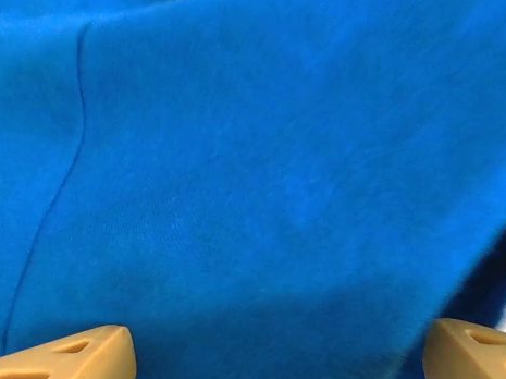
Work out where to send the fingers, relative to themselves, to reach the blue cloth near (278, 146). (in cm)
right 0.0, up 4.2, forward 1.0

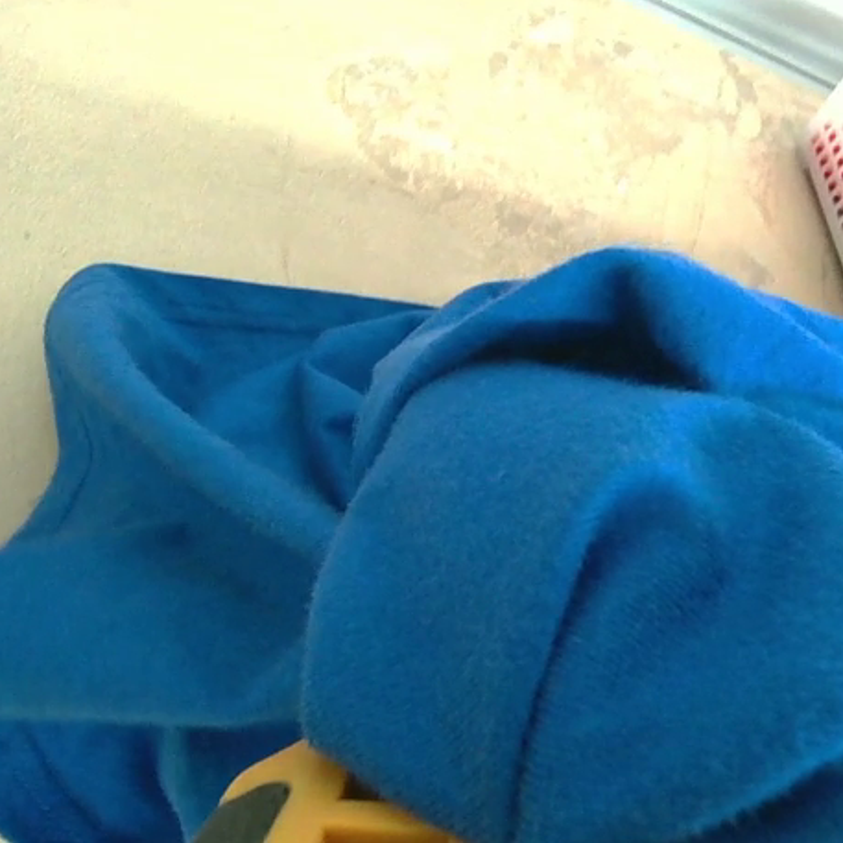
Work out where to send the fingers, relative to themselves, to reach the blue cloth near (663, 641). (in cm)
right 1.2, up 3.0, back 2.3

